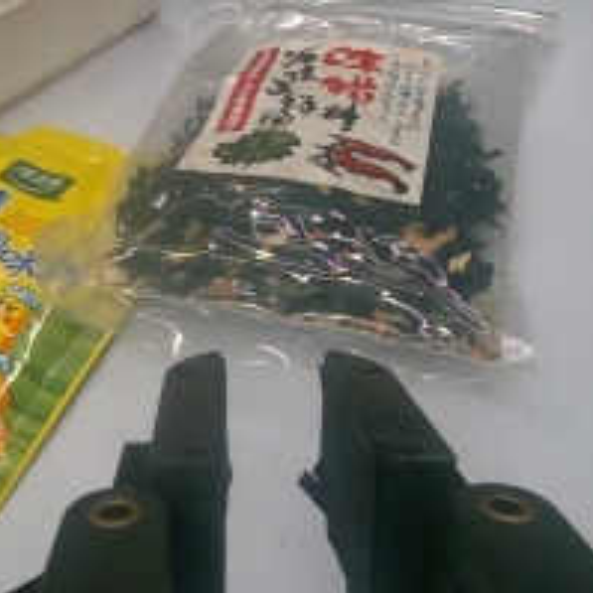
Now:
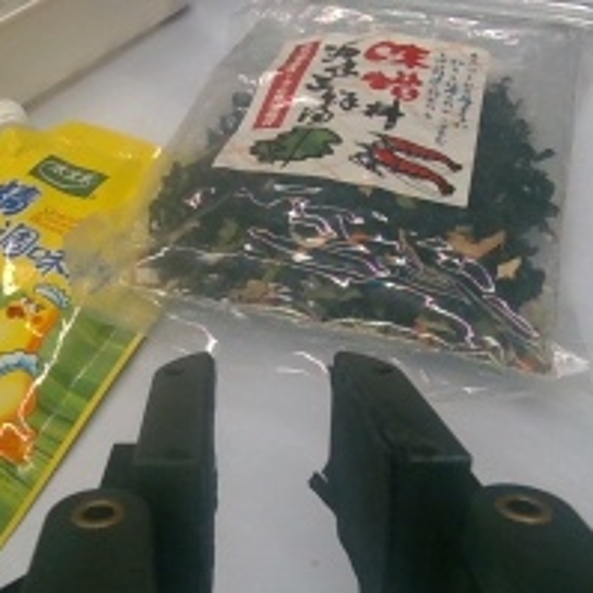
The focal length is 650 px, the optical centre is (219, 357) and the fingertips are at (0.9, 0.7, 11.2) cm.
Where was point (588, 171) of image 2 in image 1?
[533, 169]
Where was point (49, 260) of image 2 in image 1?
[18, 262]
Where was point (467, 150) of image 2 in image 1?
[420, 150]
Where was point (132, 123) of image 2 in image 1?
[99, 128]
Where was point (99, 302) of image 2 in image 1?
[69, 302]
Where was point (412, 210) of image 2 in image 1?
[369, 208]
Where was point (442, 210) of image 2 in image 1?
[397, 207]
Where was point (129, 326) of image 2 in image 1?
[99, 324]
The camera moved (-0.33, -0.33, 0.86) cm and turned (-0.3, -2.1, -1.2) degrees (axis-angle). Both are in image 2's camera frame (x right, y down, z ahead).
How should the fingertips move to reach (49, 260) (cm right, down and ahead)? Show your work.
Same point in image 1: (18, 262)
Lens distortion: small
Without the rotation = (18, 262) rotated by (0.3, 2.1, 1.2) degrees = (46, 256)
Disparity in y = 256 - 260 = -4 px, too small to triangulate
Depth: about 26.5 cm
Right of the camera = (x - centre x) * depth / focal length = (49 - 219) * 26.5 / 650 = -6.9 cm
Down from the camera = (y - centre y) * depth / focal length = (260 - 357) * 26.5 / 650 = -4.0 cm
Offset = (right, down, depth) - fingertips = (-6.9, -4.0, 26.5) - (0.9, 0.7, 11.2) = (-7.8, -4.7, 15.3) cm
Would closing now pinch that exact spot? no
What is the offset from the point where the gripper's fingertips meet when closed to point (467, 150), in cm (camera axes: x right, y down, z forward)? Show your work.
Same point in image 1: (420, 150)
Lens distortion: small
Without the rotation = (420, 150) rotated by (0.3, 2.1, 1.2) degrees = (451, 148)
Disparity in x = 451 - 467 = -16 px
Pixels from centre = 451 - 219 = 232 px
Depth = (focal length * move right - pixels from centre * move ahead) / disparity = (650 * (-0.33) - 232 * 0.86) / (-16) = (-214.5 - 199.52) / (-16) = -414.02 / (-16) = 25.9 cm
Right of the camera = (x - centre x) * depth / focal length = (467 - 219) * 25.9 / 650 = 9.9 cm
Down from the camera = (y - centre y) * depth / focal length = (150 - 357) * 25.9 / 650 = -8.2 cm
Offset = (right, down, depth) - fingertips = (9.9, -8.2, 25.9) - (0.9, 0.7, 11.2) = (9.0, -8.9, 14.7) cm
Would closing now pinch that exact spot? no
